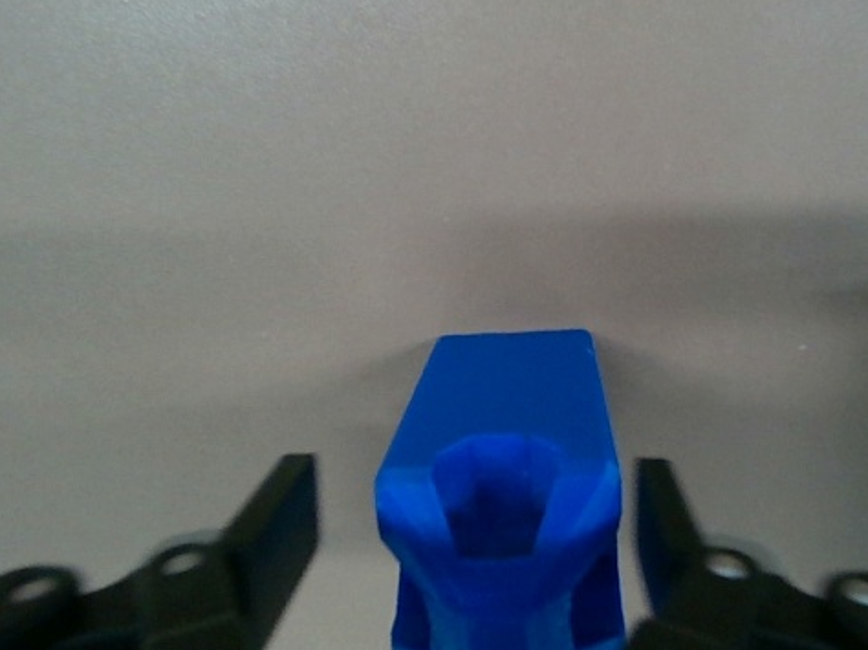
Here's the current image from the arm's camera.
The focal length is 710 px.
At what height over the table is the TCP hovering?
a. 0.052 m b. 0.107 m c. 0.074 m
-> a
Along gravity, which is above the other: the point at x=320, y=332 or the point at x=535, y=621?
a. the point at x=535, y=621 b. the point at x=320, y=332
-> a
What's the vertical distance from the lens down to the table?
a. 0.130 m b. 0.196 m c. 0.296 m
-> b
